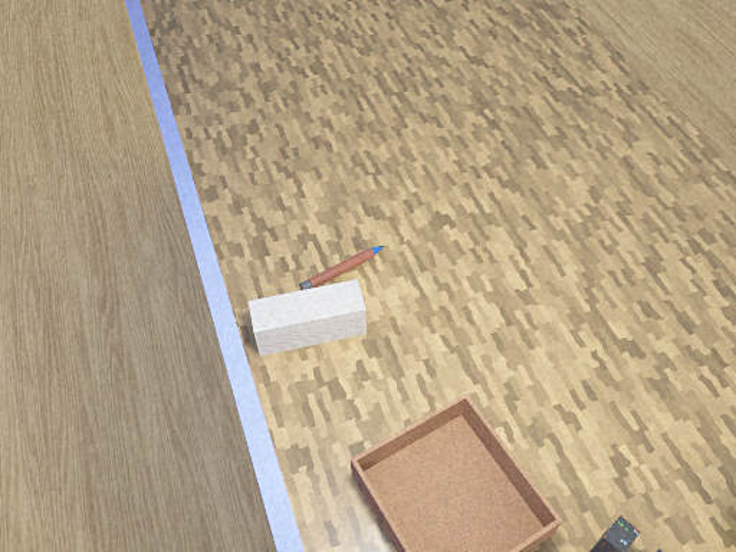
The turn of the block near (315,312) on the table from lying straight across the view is 14 deg.
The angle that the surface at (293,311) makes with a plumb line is 90 deg.
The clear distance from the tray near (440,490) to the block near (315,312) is 0.15 meters.
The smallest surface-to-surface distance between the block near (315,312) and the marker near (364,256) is 0.03 meters.
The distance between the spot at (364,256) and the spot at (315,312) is 0.14 meters.
